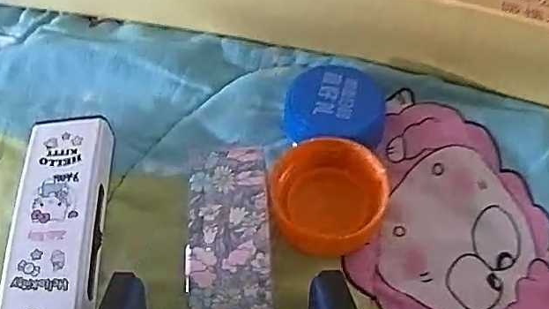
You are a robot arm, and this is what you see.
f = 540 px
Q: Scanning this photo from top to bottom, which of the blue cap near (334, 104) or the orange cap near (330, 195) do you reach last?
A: the orange cap
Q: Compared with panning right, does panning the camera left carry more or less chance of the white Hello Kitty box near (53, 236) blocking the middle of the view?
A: more
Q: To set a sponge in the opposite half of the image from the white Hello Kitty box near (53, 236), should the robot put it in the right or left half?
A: right
